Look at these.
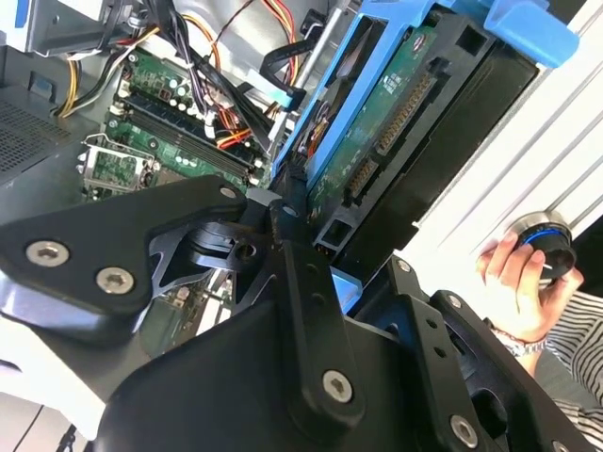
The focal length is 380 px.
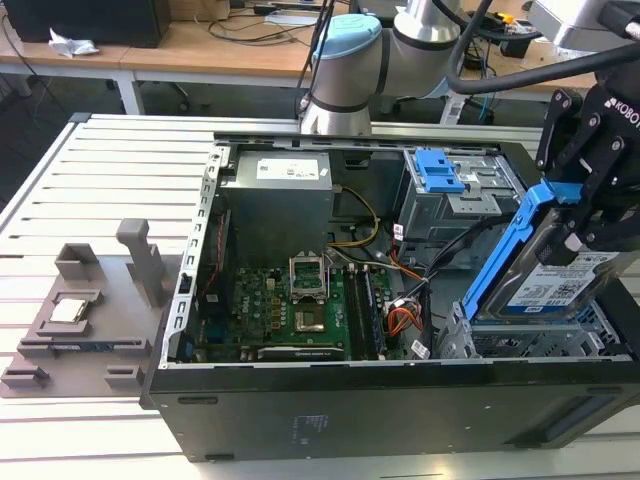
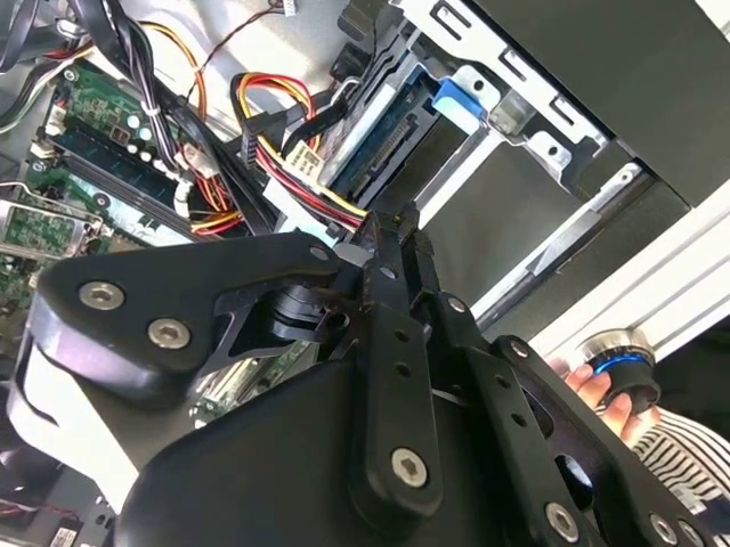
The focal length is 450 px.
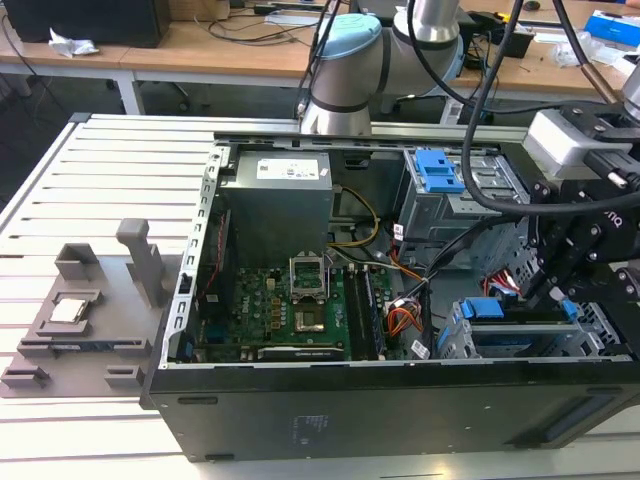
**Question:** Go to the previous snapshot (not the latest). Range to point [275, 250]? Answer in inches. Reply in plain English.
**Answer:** The distance between the camera and point [275, 250] comes out to 4.1 in.

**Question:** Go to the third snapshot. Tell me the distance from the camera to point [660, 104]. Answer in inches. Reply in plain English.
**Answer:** The distance from the camera to point [660, 104] is 5.3 in.

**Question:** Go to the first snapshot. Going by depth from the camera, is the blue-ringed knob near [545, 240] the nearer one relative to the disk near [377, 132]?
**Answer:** no

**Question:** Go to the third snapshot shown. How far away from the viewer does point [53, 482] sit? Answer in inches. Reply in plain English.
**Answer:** Measured from the camera, point [53, 482] is 12.1 in away.

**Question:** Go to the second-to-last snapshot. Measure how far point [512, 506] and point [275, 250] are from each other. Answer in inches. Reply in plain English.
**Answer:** The direct distance between point [512, 506] and point [275, 250] works out to 2.7 in.

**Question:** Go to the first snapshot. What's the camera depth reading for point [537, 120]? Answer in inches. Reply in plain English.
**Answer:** Point [537, 120] appears at a camera distance of 15.1 in.

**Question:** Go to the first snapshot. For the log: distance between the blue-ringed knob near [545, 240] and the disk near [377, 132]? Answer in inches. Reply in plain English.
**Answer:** The direct distance between the blue-ringed knob near [545, 240] and the disk near [377, 132] works out to 15.6 in.

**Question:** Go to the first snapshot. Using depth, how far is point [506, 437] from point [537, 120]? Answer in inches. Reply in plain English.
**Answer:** Straight-line distance, point [506, 437] to point [537, 120]: 15.4 in.

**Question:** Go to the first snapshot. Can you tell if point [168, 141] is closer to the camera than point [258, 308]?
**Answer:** no

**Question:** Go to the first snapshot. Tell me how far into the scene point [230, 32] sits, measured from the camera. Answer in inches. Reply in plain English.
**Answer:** Measured from the camera, point [230, 32] is 13.8 in away.

